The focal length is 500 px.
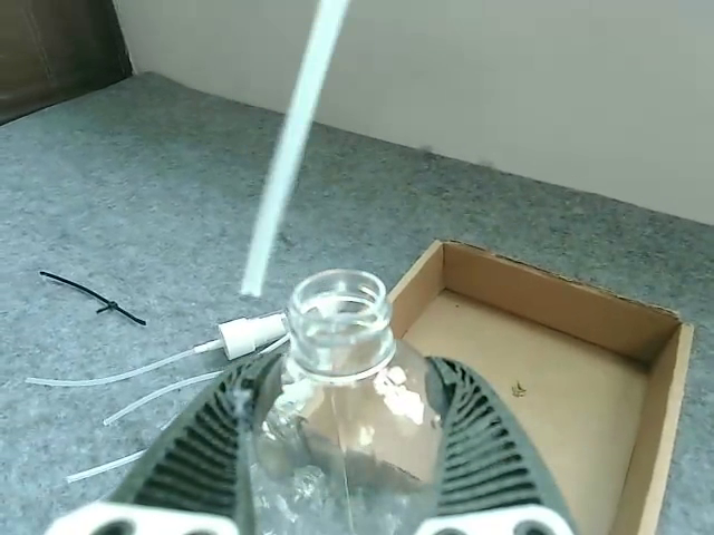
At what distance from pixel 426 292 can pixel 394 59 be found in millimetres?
265

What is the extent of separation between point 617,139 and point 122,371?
1.346ft

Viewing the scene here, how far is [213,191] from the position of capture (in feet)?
1.544

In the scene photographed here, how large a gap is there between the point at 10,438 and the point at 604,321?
0.346 meters

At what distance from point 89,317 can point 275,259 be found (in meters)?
0.133

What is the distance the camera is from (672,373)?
254mm

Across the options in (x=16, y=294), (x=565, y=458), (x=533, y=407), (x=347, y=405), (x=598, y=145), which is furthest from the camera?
(x=598, y=145)

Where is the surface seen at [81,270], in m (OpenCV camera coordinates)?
(-0.220, 0.001, 0.387)

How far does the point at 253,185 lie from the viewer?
1.568 ft

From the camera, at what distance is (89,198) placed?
46.5 cm

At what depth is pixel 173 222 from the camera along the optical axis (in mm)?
433

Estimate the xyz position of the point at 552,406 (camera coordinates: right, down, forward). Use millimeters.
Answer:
(103, 78, 285)

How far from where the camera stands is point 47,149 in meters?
0.541

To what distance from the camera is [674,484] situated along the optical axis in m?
0.250

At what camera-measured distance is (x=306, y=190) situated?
468 millimetres

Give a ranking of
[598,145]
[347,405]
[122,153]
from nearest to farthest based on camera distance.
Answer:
[347,405]
[598,145]
[122,153]

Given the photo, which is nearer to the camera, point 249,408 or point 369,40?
point 249,408

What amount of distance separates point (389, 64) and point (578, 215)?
23.0cm

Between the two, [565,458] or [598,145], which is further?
[598,145]

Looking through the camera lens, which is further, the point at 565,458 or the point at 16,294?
the point at 16,294

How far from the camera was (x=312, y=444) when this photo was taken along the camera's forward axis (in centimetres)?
10.0

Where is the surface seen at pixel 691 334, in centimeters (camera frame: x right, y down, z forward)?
(17.1, 3.5, 26.8)

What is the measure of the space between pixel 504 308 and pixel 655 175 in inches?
7.64
